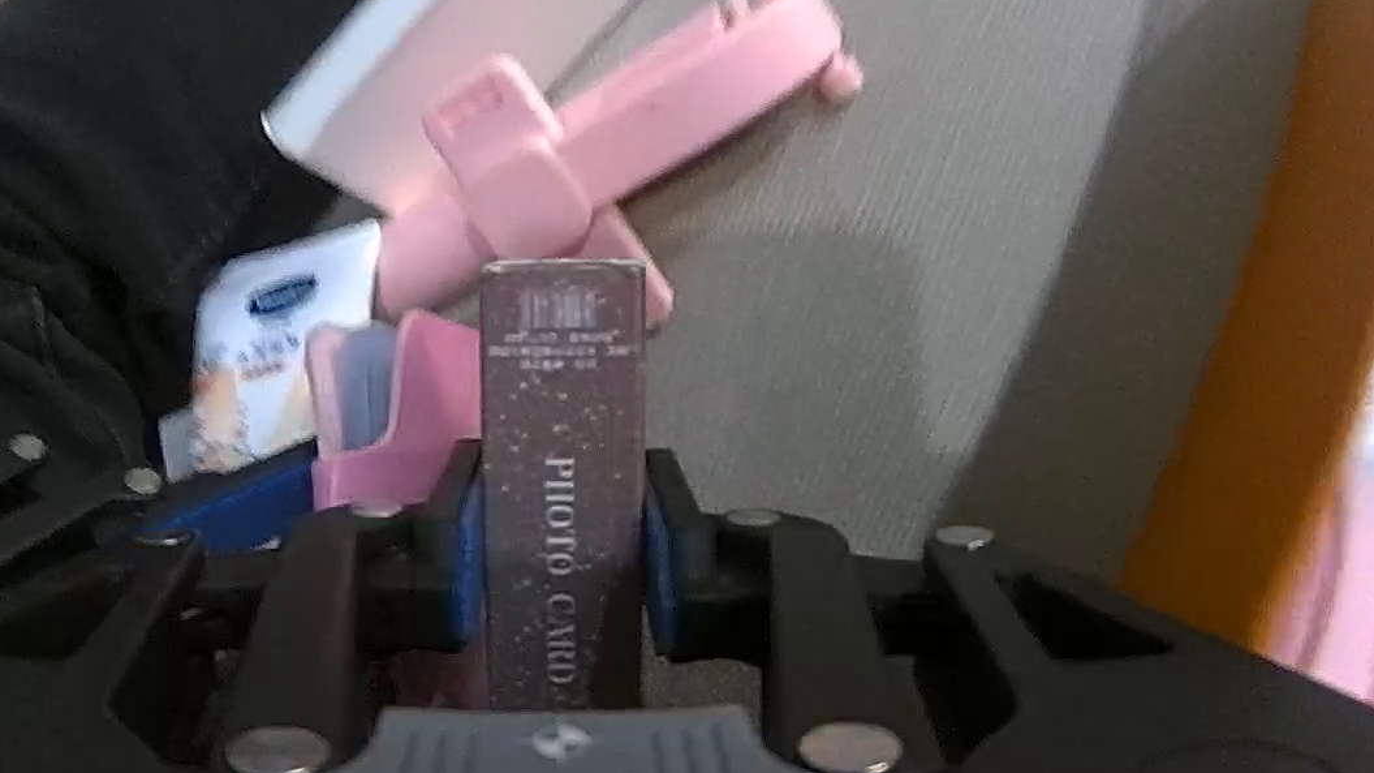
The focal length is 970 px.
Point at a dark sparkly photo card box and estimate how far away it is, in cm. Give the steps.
Location: (565, 469)
Edges: (481, 483), (644, 487)
Size in pixels = sqrt((644 - 481)^2 + (487 - 483)^2) = 163 px
Physical size: about 2.0 cm
Distance from the camera = focal length * physical size / size in pixels = 970 * 2.0 / 163 = 11.9 cm
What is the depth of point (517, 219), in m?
0.219
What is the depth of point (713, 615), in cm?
9.3
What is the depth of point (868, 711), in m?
0.061
